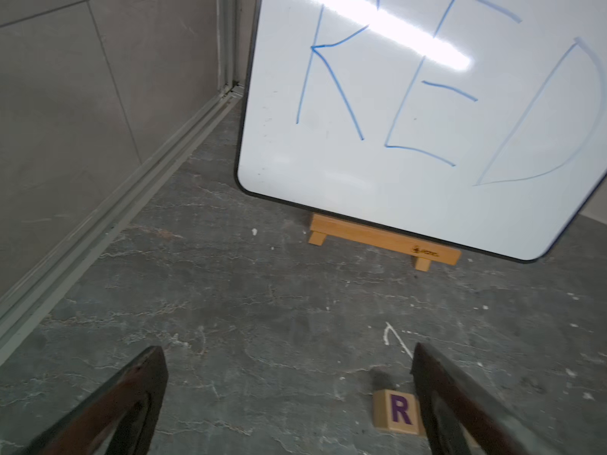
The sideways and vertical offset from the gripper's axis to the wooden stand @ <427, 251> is 17 cm to the right and 9 cm down.
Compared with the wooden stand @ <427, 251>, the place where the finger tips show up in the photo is lower.
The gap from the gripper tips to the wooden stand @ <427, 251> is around 28 cm.
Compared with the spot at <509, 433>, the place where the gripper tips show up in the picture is higher.
